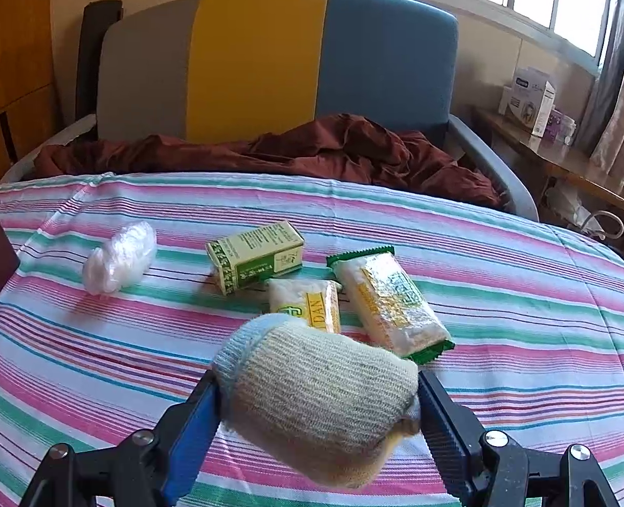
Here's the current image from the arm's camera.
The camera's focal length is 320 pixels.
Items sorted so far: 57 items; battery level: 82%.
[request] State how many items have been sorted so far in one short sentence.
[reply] So far, 57 items have been sorted.
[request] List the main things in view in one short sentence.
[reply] A knitted bundle in a black gripper, a small box, two packets, a clear plastic bundle, a striped cloth, a chair and a side table are in view.
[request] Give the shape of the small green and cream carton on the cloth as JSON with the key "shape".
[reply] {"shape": "rectangular box"}
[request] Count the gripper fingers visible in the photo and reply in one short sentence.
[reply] There are two gripper fingers visible.
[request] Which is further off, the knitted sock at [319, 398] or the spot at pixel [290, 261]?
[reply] spot at pixel [290, 261]
